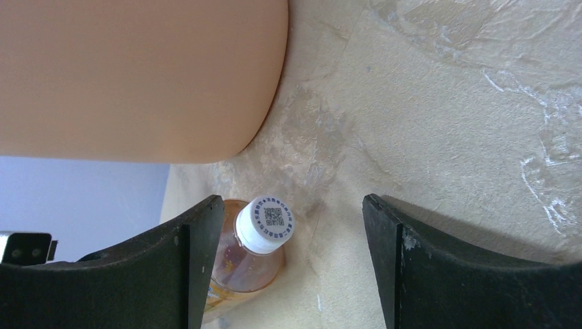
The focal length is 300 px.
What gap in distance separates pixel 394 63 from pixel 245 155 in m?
0.167

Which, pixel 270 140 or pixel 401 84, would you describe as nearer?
pixel 401 84

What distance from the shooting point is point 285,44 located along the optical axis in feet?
0.745

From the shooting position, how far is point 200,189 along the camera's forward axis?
0.378 m

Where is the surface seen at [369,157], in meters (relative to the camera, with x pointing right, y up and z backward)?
(0.038, 0.005, -0.153)

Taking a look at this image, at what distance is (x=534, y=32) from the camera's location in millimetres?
99

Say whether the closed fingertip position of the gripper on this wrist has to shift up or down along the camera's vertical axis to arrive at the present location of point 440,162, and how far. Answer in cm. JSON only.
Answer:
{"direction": "up", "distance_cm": 1.8}

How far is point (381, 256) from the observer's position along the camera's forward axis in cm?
12.0

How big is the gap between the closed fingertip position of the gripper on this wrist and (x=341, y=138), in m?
0.049

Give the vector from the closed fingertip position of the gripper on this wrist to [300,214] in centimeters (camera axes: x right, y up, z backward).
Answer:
(0.4, -1.5, -4.8)

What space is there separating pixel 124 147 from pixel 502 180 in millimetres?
222

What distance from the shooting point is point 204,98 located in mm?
198

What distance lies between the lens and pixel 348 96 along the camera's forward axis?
0.170 meters

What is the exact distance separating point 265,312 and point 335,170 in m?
0.130

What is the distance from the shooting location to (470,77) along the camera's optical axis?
4.52 inches

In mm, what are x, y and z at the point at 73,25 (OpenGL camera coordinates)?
(-109, 70, -142)

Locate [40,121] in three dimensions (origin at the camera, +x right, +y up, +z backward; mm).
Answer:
(-146, 27, -166)

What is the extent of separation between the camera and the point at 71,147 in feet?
0.633

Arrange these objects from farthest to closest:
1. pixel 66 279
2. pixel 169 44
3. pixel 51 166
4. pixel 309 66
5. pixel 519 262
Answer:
pixel 51 166
pixel 309 66
pixel 169 44
pixel 519 262
pixel 66 279

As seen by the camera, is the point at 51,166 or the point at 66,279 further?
the point at 51,166

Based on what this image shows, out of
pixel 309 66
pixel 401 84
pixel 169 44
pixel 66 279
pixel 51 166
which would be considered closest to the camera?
pixel 66 279

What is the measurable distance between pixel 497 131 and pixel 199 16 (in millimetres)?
166

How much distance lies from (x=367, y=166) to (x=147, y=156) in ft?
0.563

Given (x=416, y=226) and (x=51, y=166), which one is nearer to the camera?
(x=416, y=226)

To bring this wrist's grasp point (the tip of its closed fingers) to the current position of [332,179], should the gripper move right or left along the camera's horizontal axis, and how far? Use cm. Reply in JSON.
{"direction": "right", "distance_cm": 2.3}

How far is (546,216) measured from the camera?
92mm

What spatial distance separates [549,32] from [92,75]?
0.202m
